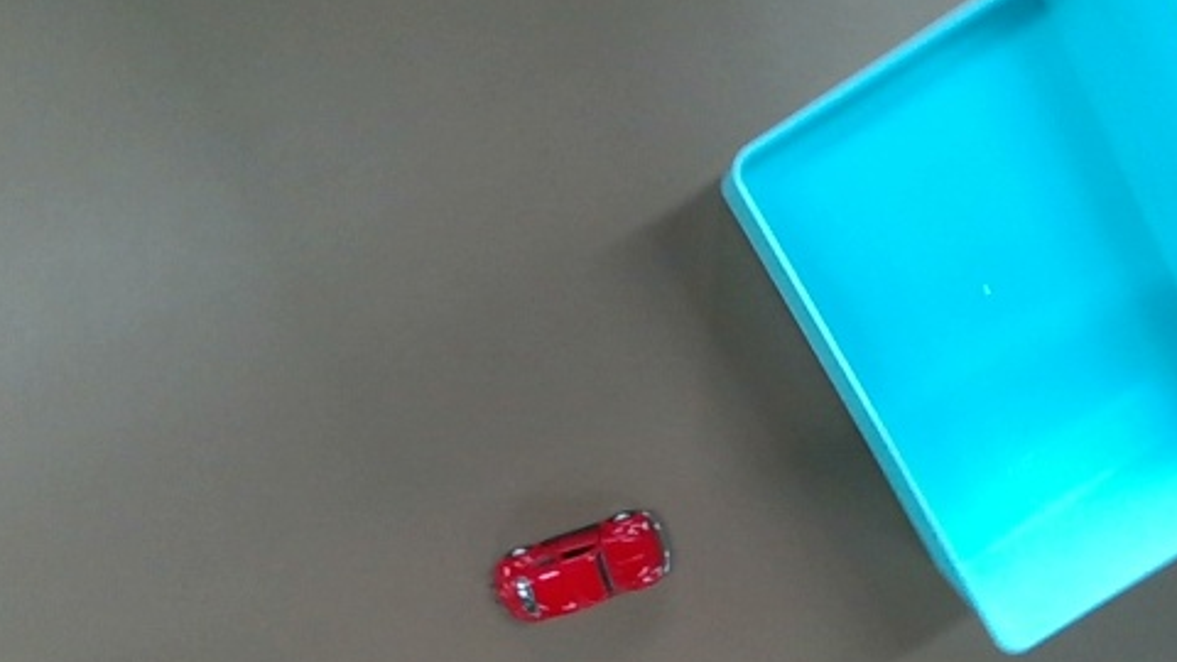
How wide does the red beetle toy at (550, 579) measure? approximately 1.5 inches
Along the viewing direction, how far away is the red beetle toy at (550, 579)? approximately 19.1 inches
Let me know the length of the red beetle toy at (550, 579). approximately 3.7 inches
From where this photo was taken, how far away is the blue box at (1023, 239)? approximately 20.9 inches
